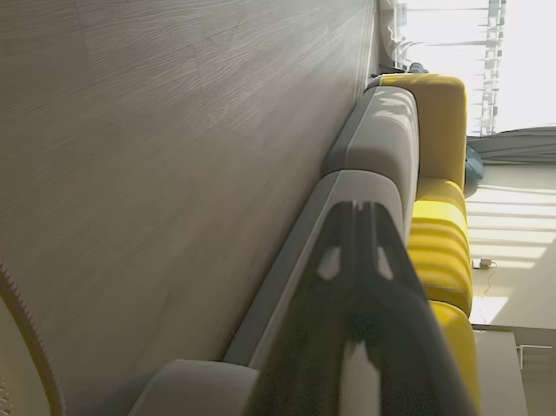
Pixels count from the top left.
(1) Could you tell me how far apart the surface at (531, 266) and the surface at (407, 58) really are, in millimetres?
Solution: 1898 mm
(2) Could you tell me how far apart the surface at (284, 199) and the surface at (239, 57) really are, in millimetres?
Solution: 547 mm
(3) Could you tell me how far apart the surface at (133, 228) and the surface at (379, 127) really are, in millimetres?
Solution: 1538 mm
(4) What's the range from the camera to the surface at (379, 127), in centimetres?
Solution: 218.7 cm
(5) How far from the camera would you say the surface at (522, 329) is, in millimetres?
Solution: 2220 mm
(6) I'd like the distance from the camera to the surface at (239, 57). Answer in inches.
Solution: 48.0 in
